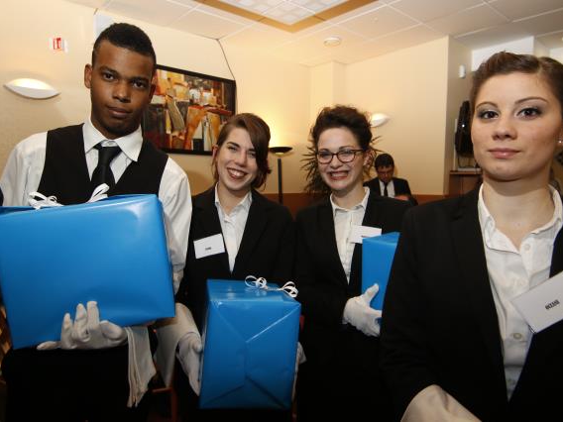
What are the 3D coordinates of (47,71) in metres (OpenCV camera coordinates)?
(-2.23, -1.33, 3.64)

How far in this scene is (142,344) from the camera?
42.1 inches

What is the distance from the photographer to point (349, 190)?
1.65 metres

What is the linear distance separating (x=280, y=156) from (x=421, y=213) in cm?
455

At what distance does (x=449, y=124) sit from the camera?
4.86m

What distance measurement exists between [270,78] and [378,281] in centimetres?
471

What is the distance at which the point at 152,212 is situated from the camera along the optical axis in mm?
950

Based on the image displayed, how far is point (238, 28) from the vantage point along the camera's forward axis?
4471 millimetres

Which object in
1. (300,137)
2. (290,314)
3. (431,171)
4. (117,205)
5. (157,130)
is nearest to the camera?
(117,205)

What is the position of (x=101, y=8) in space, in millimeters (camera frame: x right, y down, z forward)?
(-1820, -2052, 3865)

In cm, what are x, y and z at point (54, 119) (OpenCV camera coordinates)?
(-219, -88, 369)

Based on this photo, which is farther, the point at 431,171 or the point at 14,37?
the point at 431,171

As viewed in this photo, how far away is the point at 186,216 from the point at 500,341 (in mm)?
998

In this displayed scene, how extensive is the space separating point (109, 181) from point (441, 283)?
1009 mm

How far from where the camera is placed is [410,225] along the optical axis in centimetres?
103

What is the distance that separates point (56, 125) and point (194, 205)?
9.47 ft

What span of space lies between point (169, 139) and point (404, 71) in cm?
328

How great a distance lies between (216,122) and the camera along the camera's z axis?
15.6 ft

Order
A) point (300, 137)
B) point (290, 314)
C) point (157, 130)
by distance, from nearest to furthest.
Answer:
point (290, 314)
point (157, 130)
point (300, 137)

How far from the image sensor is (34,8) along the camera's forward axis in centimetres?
353

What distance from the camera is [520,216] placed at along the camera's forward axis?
971 mm

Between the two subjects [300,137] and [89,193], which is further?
[300,137]

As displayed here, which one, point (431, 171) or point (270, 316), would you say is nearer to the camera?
point (270, 316)
